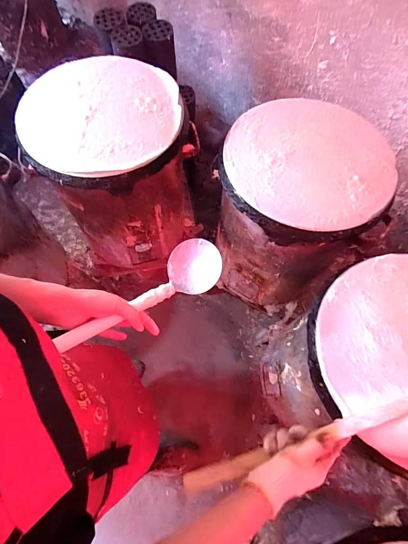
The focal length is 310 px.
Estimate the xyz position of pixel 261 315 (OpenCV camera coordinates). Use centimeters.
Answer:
(26.0, 19.7, 143.3)

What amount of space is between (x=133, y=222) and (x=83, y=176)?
221 millimetres

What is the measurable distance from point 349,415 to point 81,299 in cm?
44.7

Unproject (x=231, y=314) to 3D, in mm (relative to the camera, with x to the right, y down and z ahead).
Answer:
(126, 200, 1461)

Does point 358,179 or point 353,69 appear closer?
point 358,179

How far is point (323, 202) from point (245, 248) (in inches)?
8.99

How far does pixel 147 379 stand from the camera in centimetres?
139.8

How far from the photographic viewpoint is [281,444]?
462 mm

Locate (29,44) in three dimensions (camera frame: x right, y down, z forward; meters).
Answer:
(-1.021, -1.328, 1.798)

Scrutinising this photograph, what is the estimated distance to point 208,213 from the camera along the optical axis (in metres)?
1.793

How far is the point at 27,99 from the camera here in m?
0.709

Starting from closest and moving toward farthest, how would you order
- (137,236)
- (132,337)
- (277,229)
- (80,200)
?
(277,229), (80,200), (137,236), (132,337)

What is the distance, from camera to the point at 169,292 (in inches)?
20.20

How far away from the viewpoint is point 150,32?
1.039 meters

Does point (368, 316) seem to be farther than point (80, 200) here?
No

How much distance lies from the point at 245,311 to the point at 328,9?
116.3 centimetres

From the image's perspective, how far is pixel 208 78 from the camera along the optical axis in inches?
63.39

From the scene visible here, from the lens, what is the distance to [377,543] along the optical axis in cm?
46.8

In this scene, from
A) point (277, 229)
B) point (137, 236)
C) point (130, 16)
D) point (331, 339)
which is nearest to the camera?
point (331, 339)

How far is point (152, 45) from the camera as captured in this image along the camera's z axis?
1.047 m

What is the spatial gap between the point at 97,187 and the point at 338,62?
40.72 inches

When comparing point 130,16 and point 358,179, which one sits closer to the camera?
point 358,179

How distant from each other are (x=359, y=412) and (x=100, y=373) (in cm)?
44.0
